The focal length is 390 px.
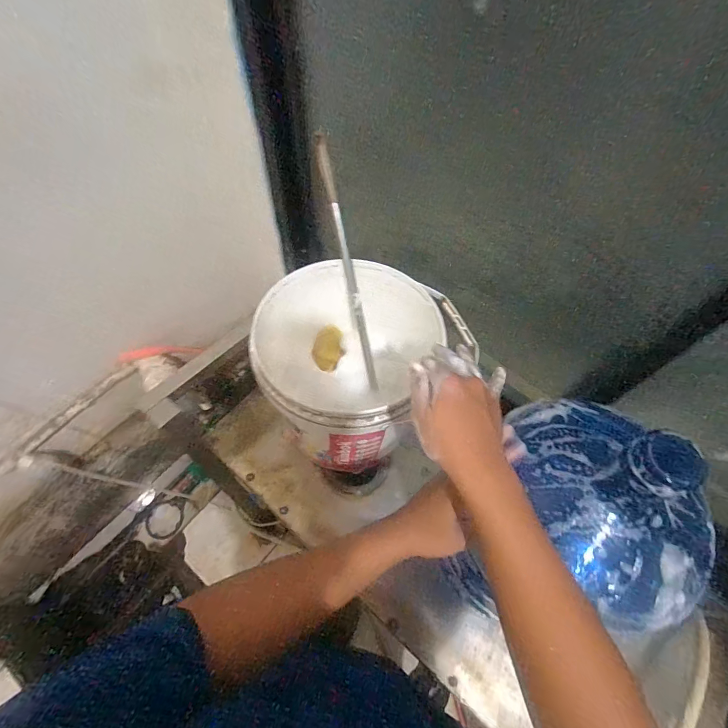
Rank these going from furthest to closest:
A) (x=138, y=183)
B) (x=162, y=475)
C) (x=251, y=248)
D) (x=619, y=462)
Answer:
(x=162, y=475)
(x=251, y=248)
(x=138, y=183)
(x=619, y=462)

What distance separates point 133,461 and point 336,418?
93.3 centimetres

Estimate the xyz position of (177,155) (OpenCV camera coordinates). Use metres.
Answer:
(-0.419, -0.469, 0.884)

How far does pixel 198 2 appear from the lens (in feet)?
2.358

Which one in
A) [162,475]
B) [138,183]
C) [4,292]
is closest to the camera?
[4,292]

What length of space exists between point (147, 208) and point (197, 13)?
0.401 metres

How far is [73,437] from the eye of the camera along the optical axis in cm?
99.6

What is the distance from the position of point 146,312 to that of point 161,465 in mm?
563

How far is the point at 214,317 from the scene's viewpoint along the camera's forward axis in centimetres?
116.7

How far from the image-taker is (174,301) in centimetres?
108.3

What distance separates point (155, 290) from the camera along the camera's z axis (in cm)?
103.5

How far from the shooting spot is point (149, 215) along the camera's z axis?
3.080 ft

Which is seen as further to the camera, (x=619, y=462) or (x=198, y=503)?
(x=198, y=503)

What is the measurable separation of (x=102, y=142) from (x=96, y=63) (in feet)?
0.440

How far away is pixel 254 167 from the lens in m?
1.012

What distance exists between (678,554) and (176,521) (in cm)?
153.0

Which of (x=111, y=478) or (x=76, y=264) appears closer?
(x=76, y=264)

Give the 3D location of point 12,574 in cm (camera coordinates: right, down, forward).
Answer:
(-93.0, 56.0, 104.7)

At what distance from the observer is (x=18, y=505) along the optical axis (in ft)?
3.237

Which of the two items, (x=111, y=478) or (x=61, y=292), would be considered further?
(x=111, y=478)

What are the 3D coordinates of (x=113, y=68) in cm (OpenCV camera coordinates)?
(-44.9, -53.0, 70.7)

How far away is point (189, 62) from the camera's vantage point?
2.574 ft

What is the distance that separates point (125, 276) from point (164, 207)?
7.66 inches
